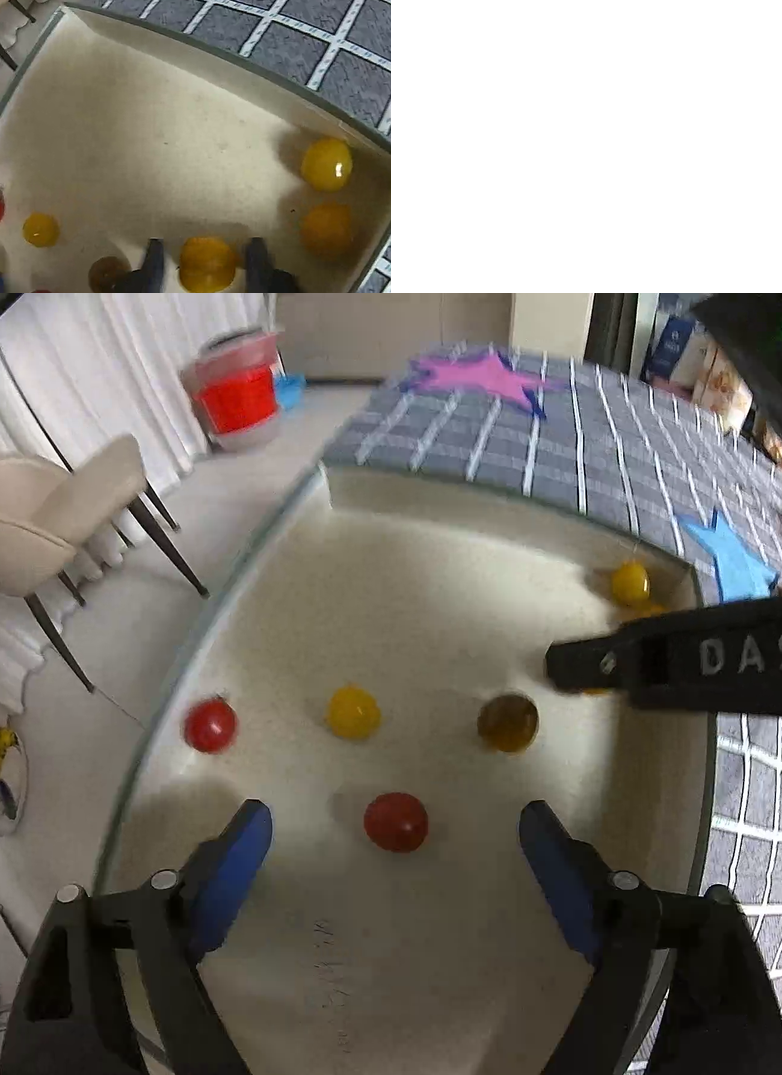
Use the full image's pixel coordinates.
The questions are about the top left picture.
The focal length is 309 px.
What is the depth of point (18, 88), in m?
0.169
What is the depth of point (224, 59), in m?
0.121
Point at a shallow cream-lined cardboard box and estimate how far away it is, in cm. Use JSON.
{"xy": [161, 90], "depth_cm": 16.2}
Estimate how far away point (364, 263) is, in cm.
9.0
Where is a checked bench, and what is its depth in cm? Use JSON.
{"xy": [361, 5], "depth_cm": 13.5}
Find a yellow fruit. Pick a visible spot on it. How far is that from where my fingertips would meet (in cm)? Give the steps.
Where the fingertips would meet: at (206, 255), depth ≈ 12.9 cm
Yellow fruit: at (207, 264), depth ≈ 11.8 cm
Forward = object depth − fingertip depth = 11.8 − 12.9 = -1.1 cm
Right of the fingertips ≈ 0.0 cm
Down from the fingertips ≈ 0.1 cm
Straight-line distance = √(forward² + right² + down²) = √((-1.1)² + 0.0² + 0.1²) = 1.1 cm
